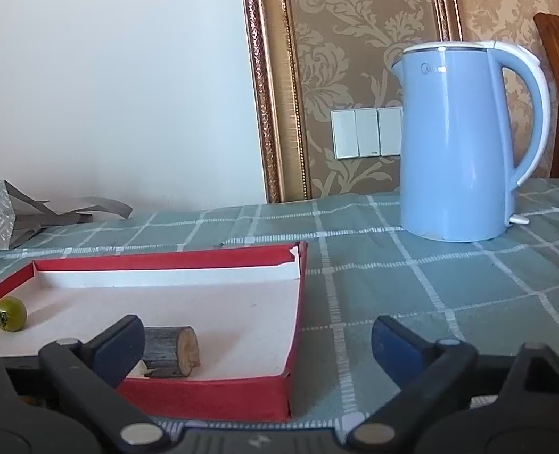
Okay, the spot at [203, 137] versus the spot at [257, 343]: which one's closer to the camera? spot at [257, 343]
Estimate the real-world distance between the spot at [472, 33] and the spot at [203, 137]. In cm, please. 61.8
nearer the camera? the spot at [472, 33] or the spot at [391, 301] spot at [391, 301]
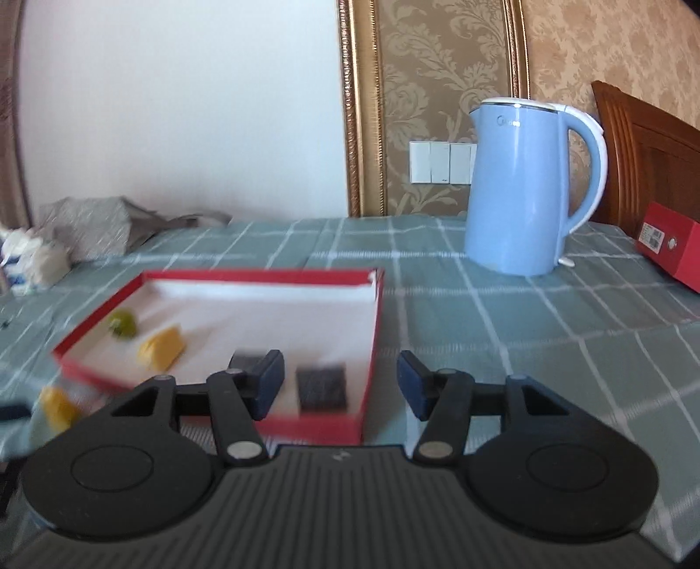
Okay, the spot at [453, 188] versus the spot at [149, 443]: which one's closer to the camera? spot at [149, 443]
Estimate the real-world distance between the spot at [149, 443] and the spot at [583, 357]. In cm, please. 33.1
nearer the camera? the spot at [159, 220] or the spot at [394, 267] spot at [394, 267]
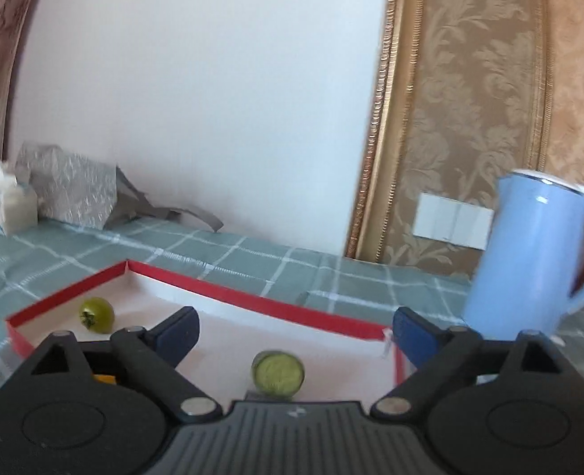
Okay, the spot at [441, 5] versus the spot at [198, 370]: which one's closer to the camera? spot at [198, 370]
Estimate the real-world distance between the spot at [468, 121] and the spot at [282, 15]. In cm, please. 49.1
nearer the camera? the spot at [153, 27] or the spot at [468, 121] spot at [468, 121]
